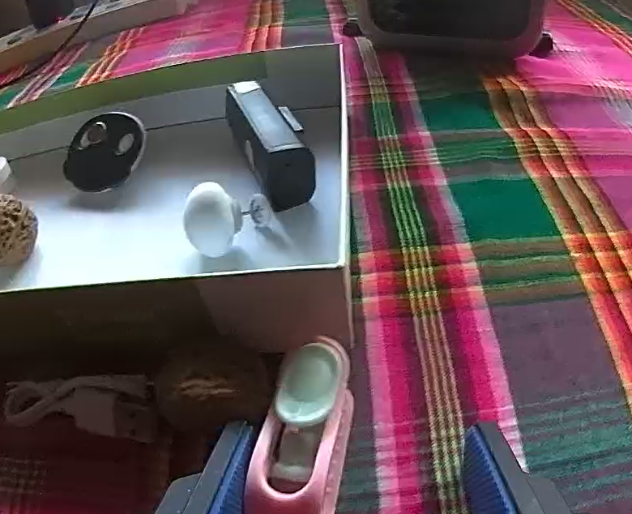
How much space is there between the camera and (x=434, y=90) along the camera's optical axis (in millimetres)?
256

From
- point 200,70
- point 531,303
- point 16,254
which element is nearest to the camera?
point 531,303

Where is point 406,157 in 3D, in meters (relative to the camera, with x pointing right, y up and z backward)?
(0.039, 0.044, -0.213)

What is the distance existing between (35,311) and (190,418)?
0.06m

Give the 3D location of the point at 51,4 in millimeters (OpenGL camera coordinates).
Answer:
(-282, 272, -427)

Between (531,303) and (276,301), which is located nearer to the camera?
(276,301)

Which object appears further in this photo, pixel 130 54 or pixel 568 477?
pixel 130 54

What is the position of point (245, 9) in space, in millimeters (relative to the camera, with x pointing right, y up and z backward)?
(-68, 227, -416)

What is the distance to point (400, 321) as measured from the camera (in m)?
0.15

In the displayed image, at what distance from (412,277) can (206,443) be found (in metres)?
0.08

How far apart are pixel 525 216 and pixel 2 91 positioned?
455 millimetres

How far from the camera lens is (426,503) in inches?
4.36

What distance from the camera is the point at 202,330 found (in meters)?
0.14

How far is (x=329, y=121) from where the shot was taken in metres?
0.23

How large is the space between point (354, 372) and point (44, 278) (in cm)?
13.4

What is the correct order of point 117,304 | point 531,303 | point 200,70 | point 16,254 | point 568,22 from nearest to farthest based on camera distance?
1. point 117,304
2. point 531,303
3. point 16,254
4. point 200,70
5. point 568,22

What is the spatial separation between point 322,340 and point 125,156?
0.14 metres

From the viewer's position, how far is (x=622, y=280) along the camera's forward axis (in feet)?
0.50

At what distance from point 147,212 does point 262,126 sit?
0.06 m

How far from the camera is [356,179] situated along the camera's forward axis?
205 mm

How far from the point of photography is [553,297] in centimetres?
15.1

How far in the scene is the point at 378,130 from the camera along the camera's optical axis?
232mm

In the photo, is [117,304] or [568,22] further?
[568,22]
